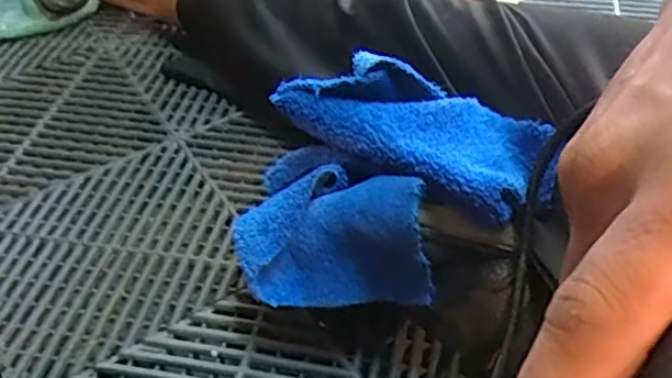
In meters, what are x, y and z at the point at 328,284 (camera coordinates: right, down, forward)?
(-0.005, 0.061, 0.446)

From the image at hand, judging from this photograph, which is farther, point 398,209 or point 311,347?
point 311,347

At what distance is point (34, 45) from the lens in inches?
30.10

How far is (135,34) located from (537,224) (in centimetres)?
52.8

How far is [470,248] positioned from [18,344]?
1.075ft

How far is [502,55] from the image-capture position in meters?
0.479

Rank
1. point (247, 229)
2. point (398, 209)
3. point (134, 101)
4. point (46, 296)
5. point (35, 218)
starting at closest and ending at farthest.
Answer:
point (398, 209), point (247, 229), point (46, 296), point (35, 218), point (134, 101)

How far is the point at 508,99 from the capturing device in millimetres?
454

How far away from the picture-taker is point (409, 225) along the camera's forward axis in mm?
413

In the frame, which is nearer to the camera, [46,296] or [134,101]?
[46,296]

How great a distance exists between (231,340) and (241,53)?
29.8 cm

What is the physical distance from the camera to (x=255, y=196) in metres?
0.594

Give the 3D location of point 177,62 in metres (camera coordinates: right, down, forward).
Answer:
(-0.168, -0.134, 0.730)

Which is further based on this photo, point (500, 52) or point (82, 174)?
point (82, 174)

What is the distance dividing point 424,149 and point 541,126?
0.254ft

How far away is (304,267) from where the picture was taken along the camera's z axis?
1.482 feet

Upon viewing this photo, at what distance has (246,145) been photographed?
0.645 m

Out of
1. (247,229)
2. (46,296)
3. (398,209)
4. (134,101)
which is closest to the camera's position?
(398,209)

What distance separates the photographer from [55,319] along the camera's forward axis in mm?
512

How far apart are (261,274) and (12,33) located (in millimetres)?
507

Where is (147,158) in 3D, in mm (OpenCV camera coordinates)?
(-174, -28, 636)

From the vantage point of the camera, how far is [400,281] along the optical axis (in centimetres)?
43.1

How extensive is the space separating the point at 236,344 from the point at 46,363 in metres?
0.134
